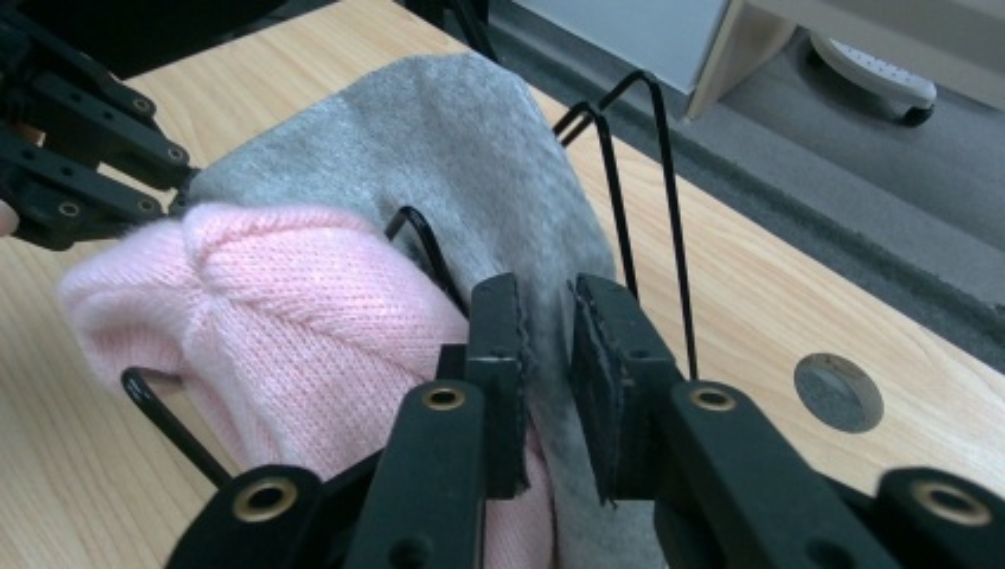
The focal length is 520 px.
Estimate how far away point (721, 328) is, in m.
0.315
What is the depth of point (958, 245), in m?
1.157
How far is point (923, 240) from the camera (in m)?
1.162
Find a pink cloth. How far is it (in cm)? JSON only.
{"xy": [266, 302], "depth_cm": 8.9}
